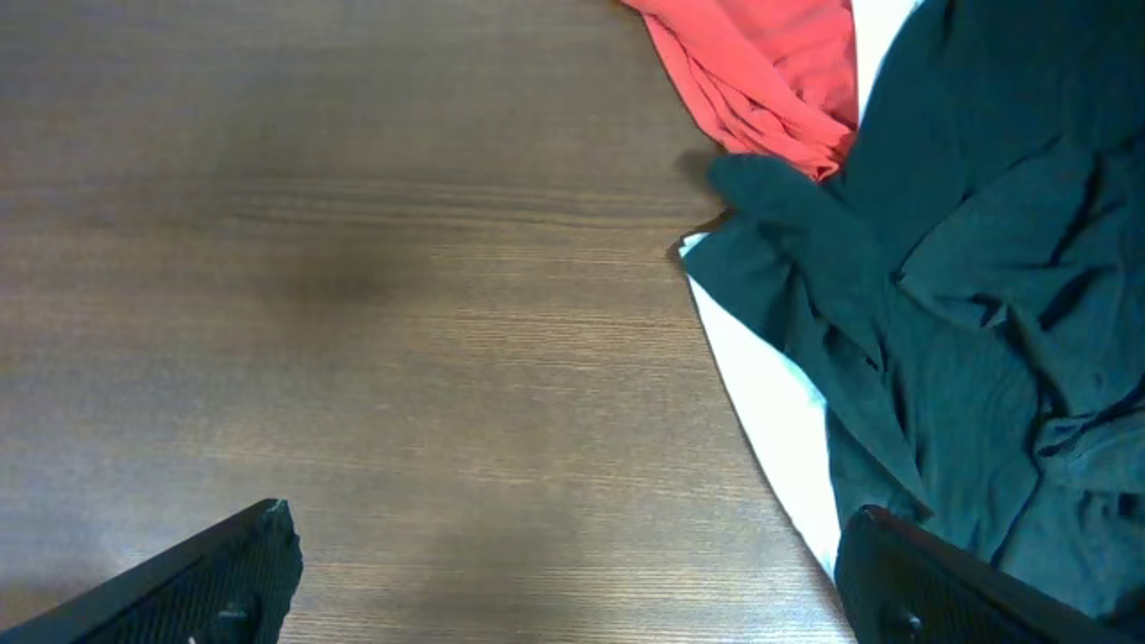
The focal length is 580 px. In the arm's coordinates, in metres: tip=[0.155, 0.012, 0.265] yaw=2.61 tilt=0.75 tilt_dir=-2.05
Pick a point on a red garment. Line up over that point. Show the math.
Red garment: pixel (757, 54)
Where the gripper would land: (590, 519)
Error right in the picture ≈ 0.124 m
Error up in the picture ≈ 0.324 m
Picture right, in the arm's axes = (cos(yaw), sin(yaw)) = (cos(2.61), sin(2.61)) = (-0.862, 0.507)
Picture up, in the arm's axes = (-sin(yaw), cos(yaw)) = (-0.507, -0.862)
Move = error right × picture right + error up × picture up = 0.124 × (-0.862, 0.507) + 0.324 × (-0.507, -0.862) = (-0.271, -0.216) m
Target = tip + move = (0.155, 0.012) + (-0.271, -0.216) = (-0.116, -0.204) m
Distance to move = √((-0.271)² + (-0.216)²) = 0.347 m
Lined up already (within 0.02 m)? 0.347 ≥ 0.02, so no
